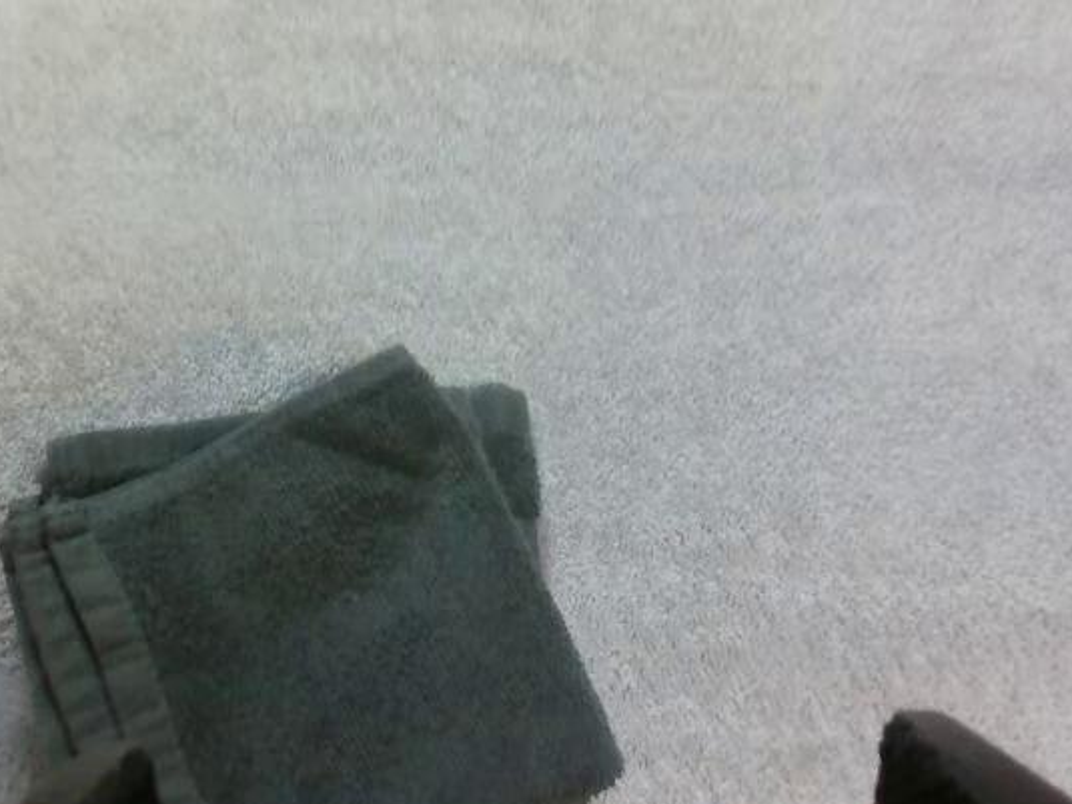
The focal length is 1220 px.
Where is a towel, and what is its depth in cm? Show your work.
Location: (315, 642)
Edges: (56, 720), (545, 586)
Size in the image = sqrt((545 - 56)^2 + (720 - 586)^2) = 507 px
Physical size ≈ 14.4 cm
Distance from the camera = focal length * physical size / size in the image = 1220 * 14.4 / 507 = 34.7 cm
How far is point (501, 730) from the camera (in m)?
0.34
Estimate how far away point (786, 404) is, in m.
0.43
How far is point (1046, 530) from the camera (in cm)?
42.6
